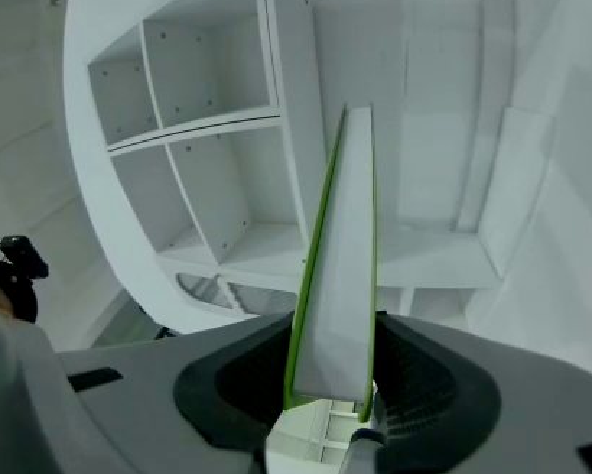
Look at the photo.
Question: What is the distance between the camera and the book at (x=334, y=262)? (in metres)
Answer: 0.109 m

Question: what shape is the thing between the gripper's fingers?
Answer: it's a long, thin rectangular shape.

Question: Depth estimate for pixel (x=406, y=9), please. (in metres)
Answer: 0.294 m

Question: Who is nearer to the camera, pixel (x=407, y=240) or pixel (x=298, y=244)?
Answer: Pixel (x=407, y=240)

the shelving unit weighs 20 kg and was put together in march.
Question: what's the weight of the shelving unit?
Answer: 20 kg

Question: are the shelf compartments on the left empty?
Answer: yes, they look empty.

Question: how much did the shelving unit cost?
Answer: i can't tell its price from the photo.

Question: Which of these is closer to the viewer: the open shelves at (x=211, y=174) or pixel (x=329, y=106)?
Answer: Pixel (x=329, y=106)

